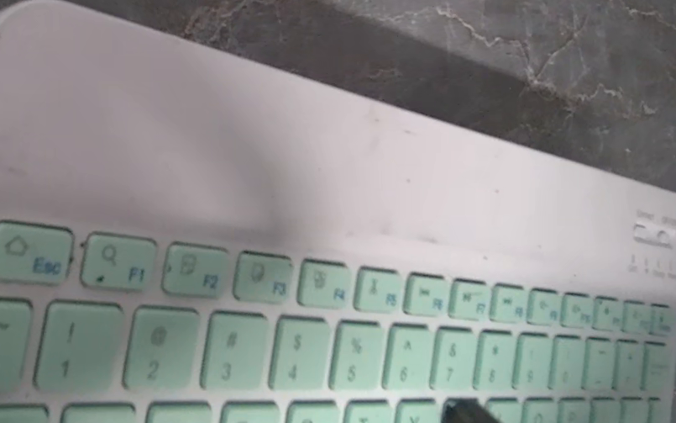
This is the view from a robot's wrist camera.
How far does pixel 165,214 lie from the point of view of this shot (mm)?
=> Around 96 millimeters.
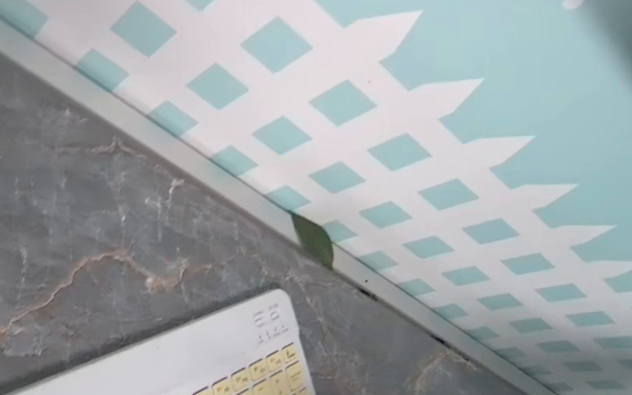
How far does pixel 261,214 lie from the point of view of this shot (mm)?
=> Around 429 millimeters.
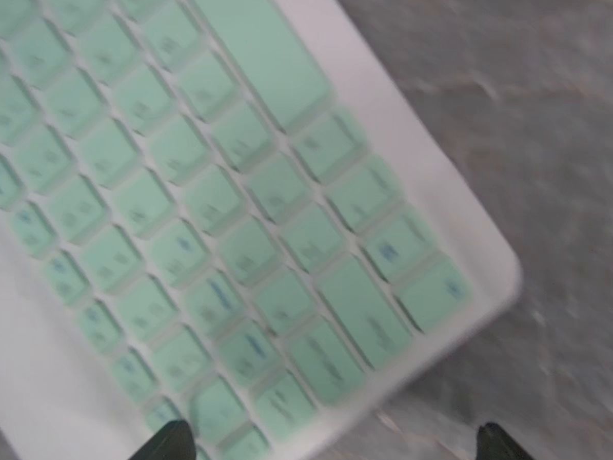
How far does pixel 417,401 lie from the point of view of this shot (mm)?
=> Around 98 millimeters.
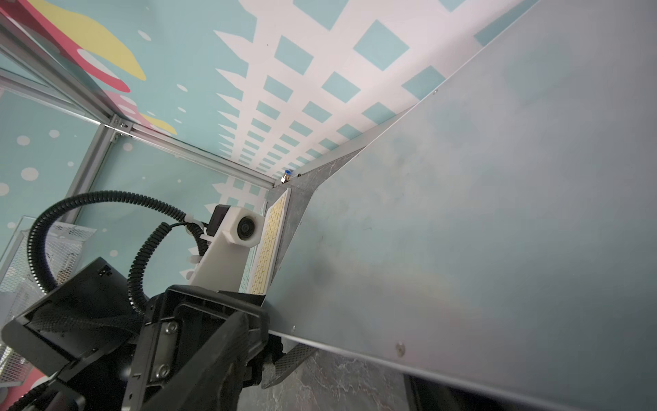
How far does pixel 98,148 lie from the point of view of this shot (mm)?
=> Around 558 millimeters.
